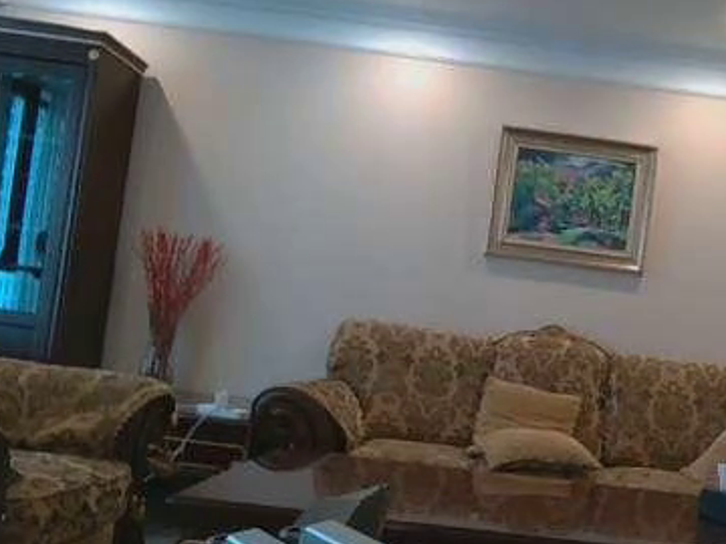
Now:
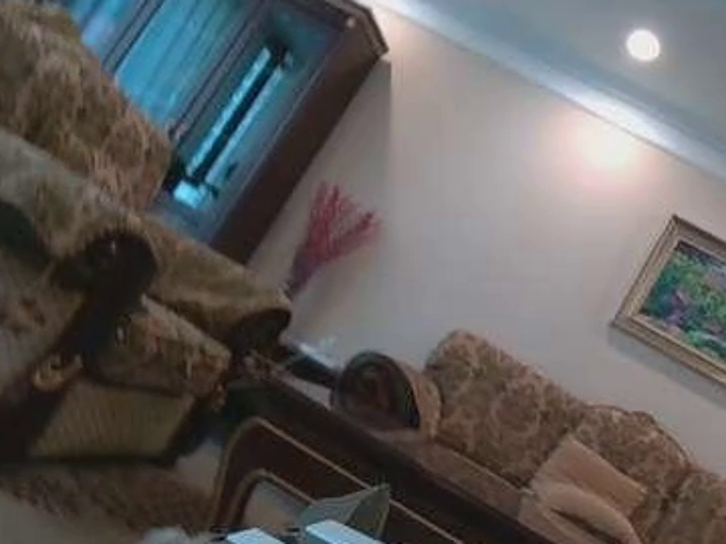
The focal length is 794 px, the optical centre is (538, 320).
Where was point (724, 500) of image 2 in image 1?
[653, 377]
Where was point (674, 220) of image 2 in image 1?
[506, 131]
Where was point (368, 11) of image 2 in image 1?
[105, 34]
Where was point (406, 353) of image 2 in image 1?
[304, 370]
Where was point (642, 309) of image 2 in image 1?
[509, 228]
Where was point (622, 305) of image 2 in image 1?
[489, 232]
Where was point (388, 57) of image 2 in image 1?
[150, 72]
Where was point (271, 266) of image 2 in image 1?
[129, 334]
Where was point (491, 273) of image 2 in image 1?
[351, 251]
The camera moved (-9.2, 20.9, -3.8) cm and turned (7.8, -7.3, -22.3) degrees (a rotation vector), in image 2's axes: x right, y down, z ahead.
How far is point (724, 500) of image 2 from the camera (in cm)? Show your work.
In image 1: (653, 377)
Lens distortion: small
With the camera's turn undone = (653, 377) rotated by (-7.8, 7.3, 22.3) degrees = (707, 549)
Disparity in y = 549 - 500 = 49 px
Pixels from centre = 549 - 320 = 229 px
Depth = (focal length × move down - pixels from centre × move ahead) / disparity = (794 × 20.9 - 229 × (-3.8)) / 49 = (16594.6 - (-870.2)) / 49 = 17464.8 / 49 = 356.4 cm
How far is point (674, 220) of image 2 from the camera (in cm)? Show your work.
In image 1: (506, 131)
Lens distortion: small
With the camera's turn undone = (506, 131) rotated by (-7.8, 7.3, 22.3) degrees = (657, 260)
Disparity in y = 260 - 220 = 40 px
Pixels from centre = 260 - 320 = -60 px
Depth = (focal length × move down - pixels from centre × move ahead) / disparity = (794 × 20.9 - (-60) × (-3.8)) / 40 = (16594.6 - 228) / 40 = 16366.6 / 40 = 409.2 cm
